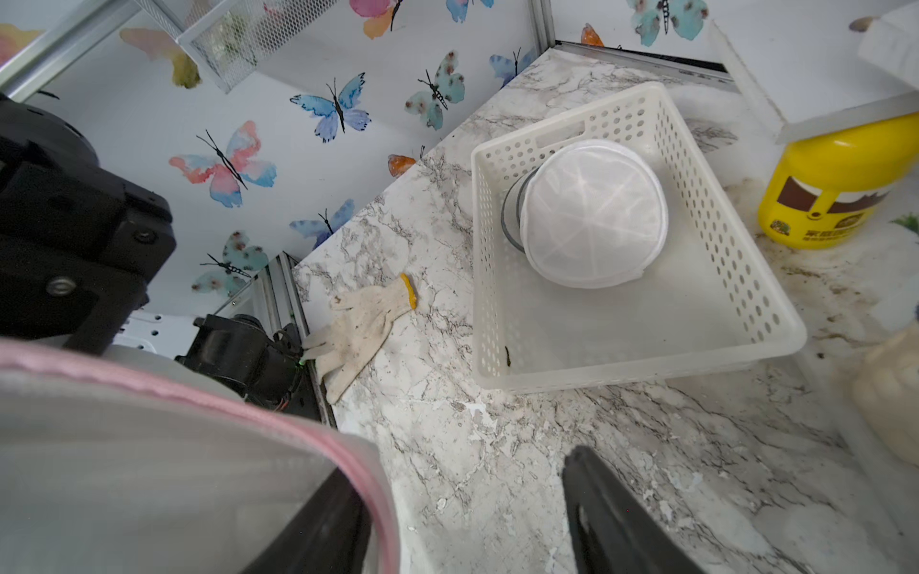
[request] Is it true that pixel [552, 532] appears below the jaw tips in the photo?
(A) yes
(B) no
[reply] (A)
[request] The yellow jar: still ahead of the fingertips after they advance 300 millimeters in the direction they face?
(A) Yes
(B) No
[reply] (B)
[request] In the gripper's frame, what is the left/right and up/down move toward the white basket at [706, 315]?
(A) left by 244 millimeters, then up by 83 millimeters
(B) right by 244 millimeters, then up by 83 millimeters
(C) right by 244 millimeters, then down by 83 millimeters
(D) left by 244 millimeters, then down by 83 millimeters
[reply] (C)
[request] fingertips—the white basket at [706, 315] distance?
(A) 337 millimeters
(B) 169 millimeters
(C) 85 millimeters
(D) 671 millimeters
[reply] (A)
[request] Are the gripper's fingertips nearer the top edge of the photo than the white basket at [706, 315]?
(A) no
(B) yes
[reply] (A)
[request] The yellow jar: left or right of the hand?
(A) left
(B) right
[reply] (B)
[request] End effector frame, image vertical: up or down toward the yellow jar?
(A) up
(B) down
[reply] (A)
